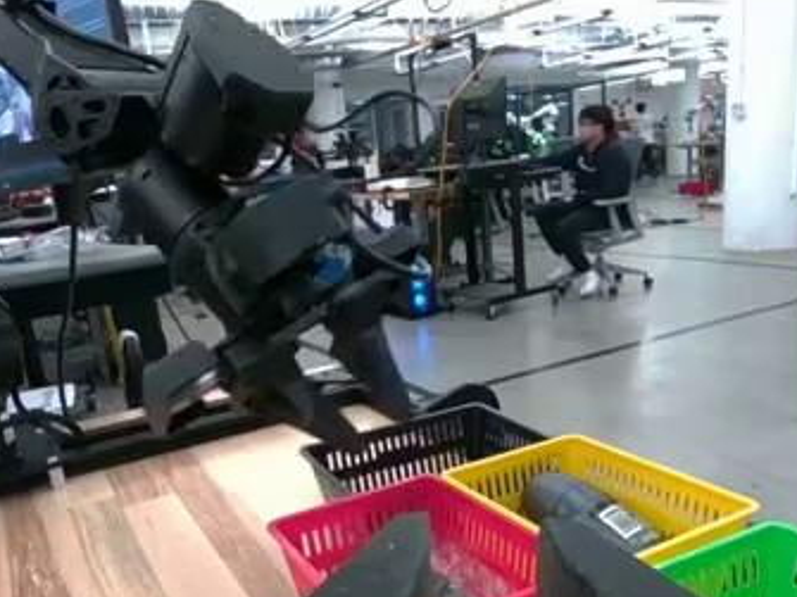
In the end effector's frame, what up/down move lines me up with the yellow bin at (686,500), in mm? It's 153 millimeters down.
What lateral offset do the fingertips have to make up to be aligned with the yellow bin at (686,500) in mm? Probably 149 millimeters to the right.
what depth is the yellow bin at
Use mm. It's about 452 millimeters away.
